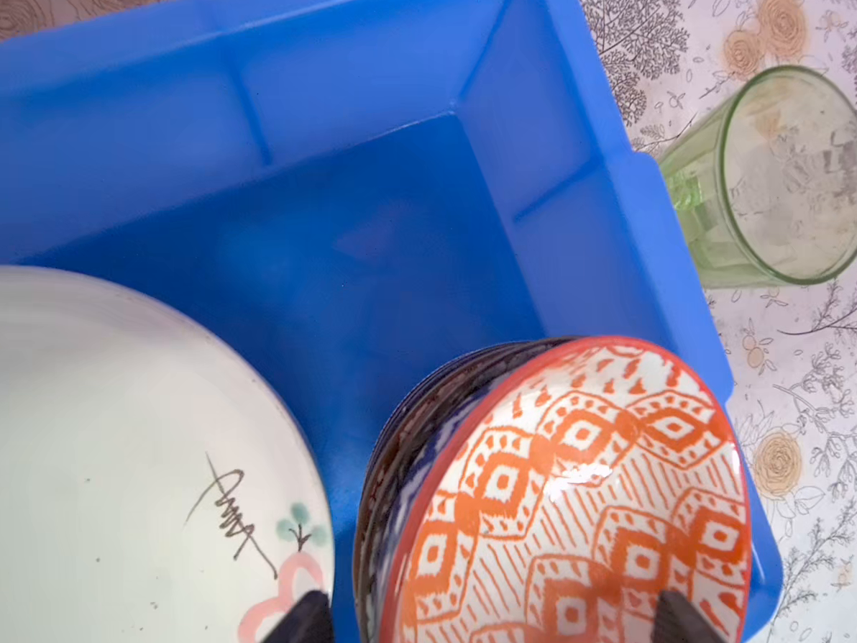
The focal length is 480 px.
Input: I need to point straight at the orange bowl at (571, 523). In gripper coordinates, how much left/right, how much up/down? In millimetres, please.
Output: right 29 mm, then down 44 mm
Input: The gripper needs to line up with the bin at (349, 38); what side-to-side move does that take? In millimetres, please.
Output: left 44 mm
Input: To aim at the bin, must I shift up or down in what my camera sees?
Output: up
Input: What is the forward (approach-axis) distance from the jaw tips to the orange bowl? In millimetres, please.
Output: 65 mm
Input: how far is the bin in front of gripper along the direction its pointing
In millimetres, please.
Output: 114 mm
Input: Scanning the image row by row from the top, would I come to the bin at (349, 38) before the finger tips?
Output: yes
